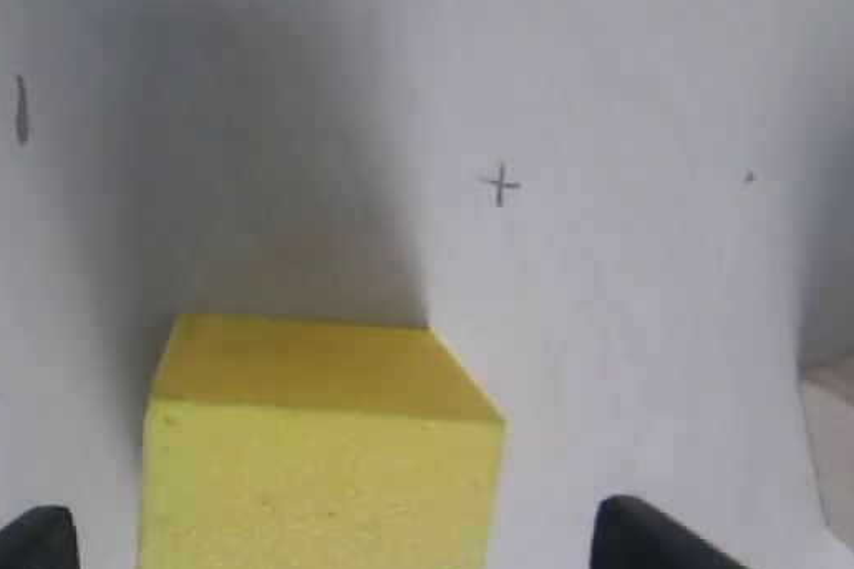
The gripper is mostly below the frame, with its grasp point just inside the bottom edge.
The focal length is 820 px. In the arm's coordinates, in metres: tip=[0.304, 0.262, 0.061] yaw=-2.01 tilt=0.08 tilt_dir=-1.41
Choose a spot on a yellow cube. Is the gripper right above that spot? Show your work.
Yellow cube: pixel (322, 457)
Spot straight below the gripper: (326, 501)
Gap right in the image ≈ -0.001 m
Gap up in the image ≈ 0.009 m
Image right, in the arm's axes = (cos(yaw), sin(yaw)) = (cos(-2.01), sin(-2.01)) = (-0.425, -0.905)
Image up, in the arm's axes = (-sin(yaw), cos(yaw)) = (0.905, -0.425)
Move = gap right × image right + gap up × image up = -0.001 × (-0.425, -0.905) + 0.009 × (0.905, -0.425) = (0.009, -0.003) m
Goal = tip + move = (0.304, 0.262) + (0.009, -0.003) = (0.313, 0.259) m
Distance to move = √(0.009² + (-0.003)²) = 0.009 m
Lined up (within 0.02 m)? 0.009 < 0.02, so yes
